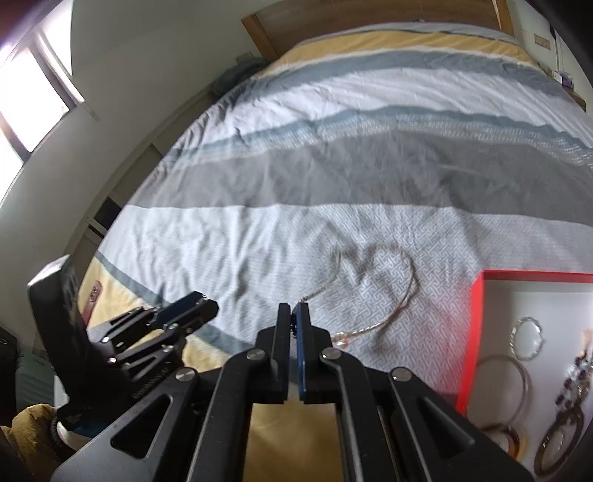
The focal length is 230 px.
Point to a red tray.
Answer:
[496, 333]

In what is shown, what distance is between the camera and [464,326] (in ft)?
0.47

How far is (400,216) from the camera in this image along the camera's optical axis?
225 millimetres

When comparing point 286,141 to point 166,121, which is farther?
point 166,121

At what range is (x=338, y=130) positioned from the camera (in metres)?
0.37

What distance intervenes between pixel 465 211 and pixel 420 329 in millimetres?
139

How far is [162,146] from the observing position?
1233mm

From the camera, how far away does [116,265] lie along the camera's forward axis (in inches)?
17.10

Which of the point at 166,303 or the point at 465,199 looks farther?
the point at 166,303

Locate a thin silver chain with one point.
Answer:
[406, 298]

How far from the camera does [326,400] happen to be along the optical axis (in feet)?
0.21

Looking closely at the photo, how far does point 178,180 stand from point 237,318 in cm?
46.7

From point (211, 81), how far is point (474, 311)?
2078mm

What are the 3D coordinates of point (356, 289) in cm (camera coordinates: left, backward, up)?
(-5.9, -20.4, -3.8)

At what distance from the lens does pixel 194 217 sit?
1.308ft

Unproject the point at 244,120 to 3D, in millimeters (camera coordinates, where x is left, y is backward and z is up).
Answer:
(156, -621, 405)

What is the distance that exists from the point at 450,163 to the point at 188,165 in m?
0.62

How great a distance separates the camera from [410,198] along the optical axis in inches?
9.03

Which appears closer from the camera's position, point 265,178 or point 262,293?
point 262,293
